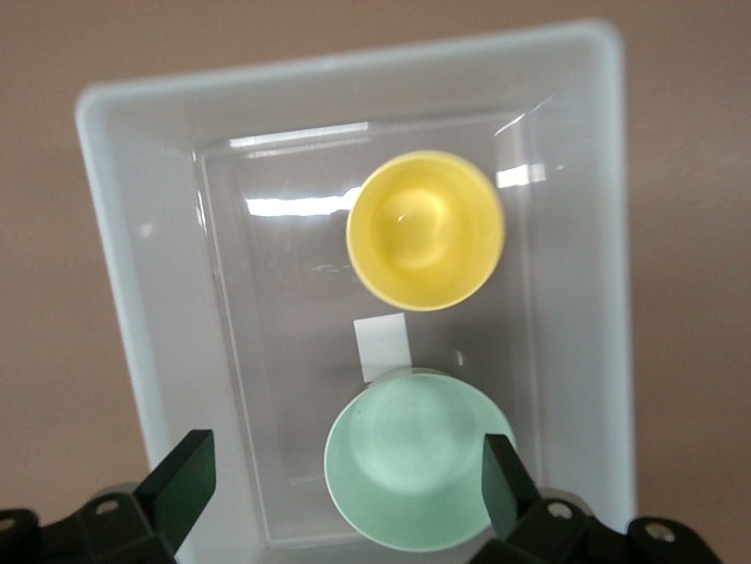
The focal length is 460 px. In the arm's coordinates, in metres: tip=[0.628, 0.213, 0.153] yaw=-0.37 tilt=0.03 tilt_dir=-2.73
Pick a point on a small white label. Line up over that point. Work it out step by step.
Small white label: pixel (381, 348)
Where the gripper would land: (369, 351)
Offset right in the picture ≈ 0.010 m
Offset up in the picture ≈ 0.003 m
Picture right, in the arm's axes = (cos(yaw), sin(yaw)) = (cos(-0.37), sin(-0.37)) = (0.932, -0.362)
Picture up, in the arm's axes = (-sin(yaw), cos(yaw)) = (0.362, 0.932)
Move = offset right · picture right + offset up · picture up = 0.010 · (0.932, -0.362) + 0.003 · (0.362, 0.932) = (0.010, -0.001) m
Goal = tip + move = (0.628, 0.213) + (0.010, -0.001) = (0.638, 0.212) m
Length of the move = √(0.010² + (-0.001)²) = 0.010 m
Lined up before moving (within 0.02 m)? 0.010 < 0.02, so yes
